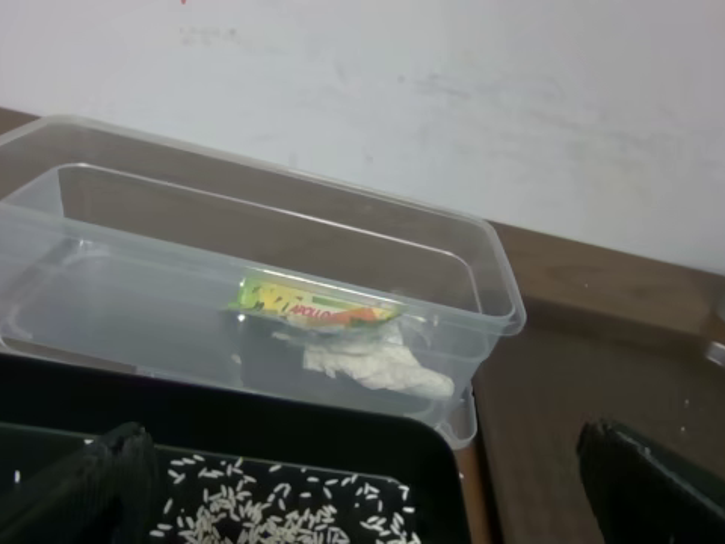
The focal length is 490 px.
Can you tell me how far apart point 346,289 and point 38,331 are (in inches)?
7.32

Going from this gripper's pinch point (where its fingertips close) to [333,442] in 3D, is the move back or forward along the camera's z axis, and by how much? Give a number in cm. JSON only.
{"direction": "forward", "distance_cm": 16.9}

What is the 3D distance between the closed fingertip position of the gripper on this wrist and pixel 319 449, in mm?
183

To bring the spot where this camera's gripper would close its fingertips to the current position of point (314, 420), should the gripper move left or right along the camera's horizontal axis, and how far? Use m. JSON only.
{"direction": "left", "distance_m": 0.025}

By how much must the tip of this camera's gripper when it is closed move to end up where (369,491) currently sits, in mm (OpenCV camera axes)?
(4, 86, 170)

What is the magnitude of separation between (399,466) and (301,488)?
5.5cm

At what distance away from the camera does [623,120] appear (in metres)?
0.554

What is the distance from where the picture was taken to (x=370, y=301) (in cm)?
25.5

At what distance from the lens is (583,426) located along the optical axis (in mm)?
348

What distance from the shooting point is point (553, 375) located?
389mm

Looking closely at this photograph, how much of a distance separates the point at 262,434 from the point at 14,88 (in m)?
0.532

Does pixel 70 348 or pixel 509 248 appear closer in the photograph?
pixel 70 348

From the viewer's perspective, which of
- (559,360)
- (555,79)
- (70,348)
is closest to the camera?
(70,348)

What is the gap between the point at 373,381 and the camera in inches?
11.54

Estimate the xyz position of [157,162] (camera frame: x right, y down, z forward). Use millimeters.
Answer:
(-146, -78, 351)

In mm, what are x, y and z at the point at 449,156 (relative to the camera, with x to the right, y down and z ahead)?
(103, -137, 580)

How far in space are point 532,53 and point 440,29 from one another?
103 millimetres

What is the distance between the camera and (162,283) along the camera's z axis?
9.97 inches

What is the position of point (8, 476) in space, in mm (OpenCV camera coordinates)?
(-166, 96, 228)

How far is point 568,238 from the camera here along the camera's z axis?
2.078ft

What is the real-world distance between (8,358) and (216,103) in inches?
15.47

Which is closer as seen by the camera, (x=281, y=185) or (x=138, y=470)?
(x=138, y=470)

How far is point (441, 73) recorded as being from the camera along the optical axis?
20.95 inches

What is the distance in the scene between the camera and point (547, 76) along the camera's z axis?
0.532 metres

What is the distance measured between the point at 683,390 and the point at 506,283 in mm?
248

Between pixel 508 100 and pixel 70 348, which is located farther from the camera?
pixel 508 100

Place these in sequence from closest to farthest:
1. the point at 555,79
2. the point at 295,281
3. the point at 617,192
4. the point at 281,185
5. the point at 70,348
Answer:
1. the point at 295,281
2. the point at 70,348
3. the point at 281,185
4. the point at 555,79
5. the point at 617,192
